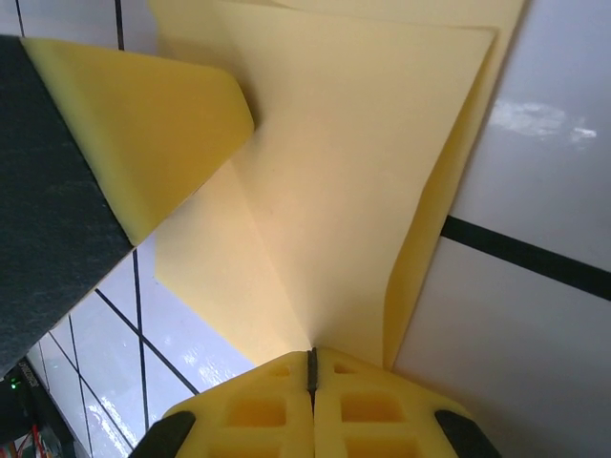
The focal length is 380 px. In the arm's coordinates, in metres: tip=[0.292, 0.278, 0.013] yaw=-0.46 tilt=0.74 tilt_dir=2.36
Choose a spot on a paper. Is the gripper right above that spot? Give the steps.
Paper: pixel (357, 99)
Going straight down, the gripper lands at: (322, 365)
Error right in the picture ≈ 0.012 m
Error up in the picture ≈ 0.064 m
Picture right, in the arm's axes = (cos(yaw), sin(yaw)) = (cos(-0.46), sin(-0.46)) = (0.896, -0.444)
Picture up, in the arm's axes = (-sin(yaw), cos(yaw)) = (0.444, 0.896)
Move = error right × picture right + error up × picture up = 0.012 × (0.896, -0.444) + 0.064 × (0.444, 0.896) = (0.039, 0.052) m
New position = tip + move = (0.292, 0.278) + (0.039, 0.052) = (0.331, 0.330) m
Distance to move = √(0.039² + 0.052²) = 0.065 m
Lined up (within 0.02 m)? 0.065 ≥ 0.02, so no
